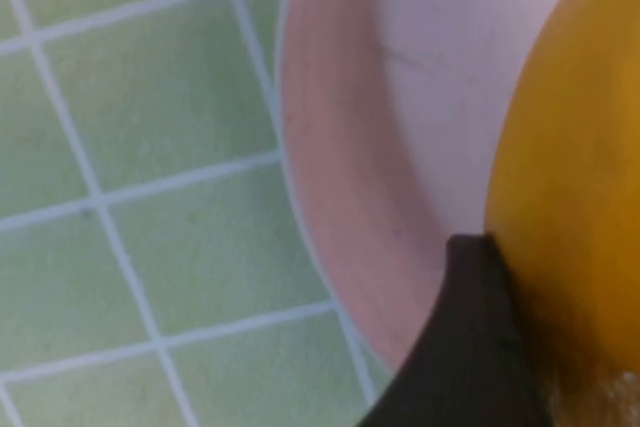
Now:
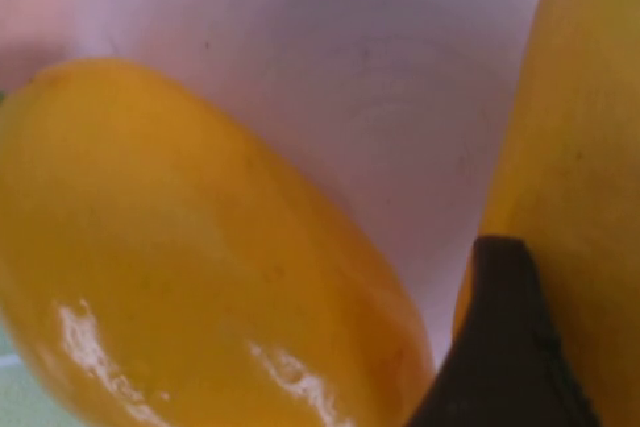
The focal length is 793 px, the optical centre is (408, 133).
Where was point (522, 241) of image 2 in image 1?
on the gripper
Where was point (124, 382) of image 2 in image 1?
hidden
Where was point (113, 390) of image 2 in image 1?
hidden
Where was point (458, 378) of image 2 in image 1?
on the gripper
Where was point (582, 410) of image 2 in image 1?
on the gripper
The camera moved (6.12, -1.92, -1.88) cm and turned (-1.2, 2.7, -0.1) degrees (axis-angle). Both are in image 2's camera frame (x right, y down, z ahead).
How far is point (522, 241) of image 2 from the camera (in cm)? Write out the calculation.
In image 1: it moves with the camera, so can't triangulate
Depth by eye ≈ 11.3 cm
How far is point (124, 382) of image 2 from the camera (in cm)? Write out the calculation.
In image 1: hidden, so can't triangulate
Depth by eye ≈ 14.7 cm
